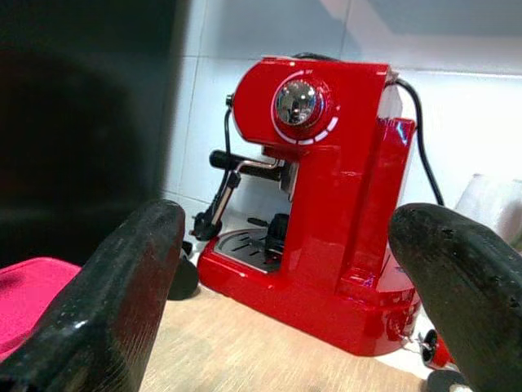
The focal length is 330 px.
Question: Looking at this photo, what's the depth of the coffee machine @ (327,188)?
Answer: Around 0.331 m

Question: what depth is the point at (224,145) at
Answer: Around 0.604 m

Question: Give me the depth of the point at (444,329).
Answer: Around 0.077 m

Question: depth from camera for the point at (257,198)
Answer: Around 0.573 m

Question: The point at (452,263) — depth?
Answer: Around 0.072 m

Question: The point at (483,129) — depth?
Answer: Around 0.414 m

Question: need distance the point at (483,129) to the coffee machine @ (327,188)
Answer: Around 0.242 m

